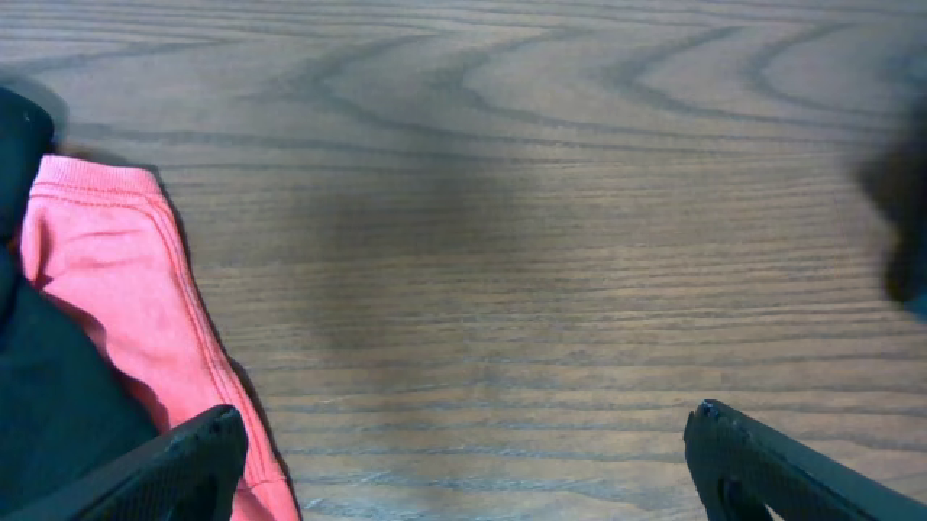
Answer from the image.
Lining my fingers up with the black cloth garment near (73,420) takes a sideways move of 171 millimeters to the left.
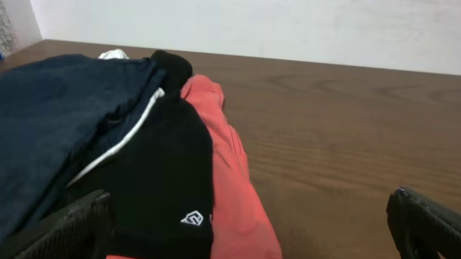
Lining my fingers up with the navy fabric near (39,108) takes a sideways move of 261 millimeters to the left.
